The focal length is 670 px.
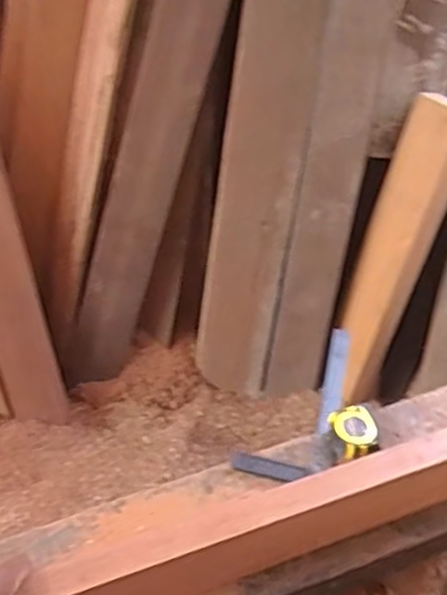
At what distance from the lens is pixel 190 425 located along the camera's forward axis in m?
1.36

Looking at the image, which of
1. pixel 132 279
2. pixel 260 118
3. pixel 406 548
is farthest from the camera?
pixel 132 279

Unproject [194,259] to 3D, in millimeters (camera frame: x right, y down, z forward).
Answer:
(-54, -75, 1265)

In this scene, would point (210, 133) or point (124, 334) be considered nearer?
point (210, 133)

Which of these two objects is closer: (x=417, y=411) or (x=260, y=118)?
(x=417, y=411)

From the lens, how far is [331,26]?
106.1 centimetres

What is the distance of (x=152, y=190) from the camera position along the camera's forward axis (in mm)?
1177

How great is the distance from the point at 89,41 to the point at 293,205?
452 millimetres

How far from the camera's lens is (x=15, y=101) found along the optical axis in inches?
41.29

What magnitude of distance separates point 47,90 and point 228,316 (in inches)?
21.66

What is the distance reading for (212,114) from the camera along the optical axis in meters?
1.13

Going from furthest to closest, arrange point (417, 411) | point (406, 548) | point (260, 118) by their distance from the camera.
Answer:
point (260, 118), point (417, 411), point (406, 548)

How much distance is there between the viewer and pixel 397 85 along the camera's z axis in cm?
118.2

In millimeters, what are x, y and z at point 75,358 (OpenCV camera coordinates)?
(-279, 109, 1298)

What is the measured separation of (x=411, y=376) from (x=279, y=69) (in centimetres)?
69.4

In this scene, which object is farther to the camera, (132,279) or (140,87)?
(132,279)

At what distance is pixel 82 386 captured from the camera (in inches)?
52.16

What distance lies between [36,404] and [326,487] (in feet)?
2.22

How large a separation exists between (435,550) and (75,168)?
78.7cm

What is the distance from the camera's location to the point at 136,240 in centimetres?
121.2

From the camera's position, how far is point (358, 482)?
0.81 m

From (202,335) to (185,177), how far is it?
0.34m

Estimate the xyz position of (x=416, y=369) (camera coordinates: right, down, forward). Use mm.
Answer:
(399, 142, 1404)
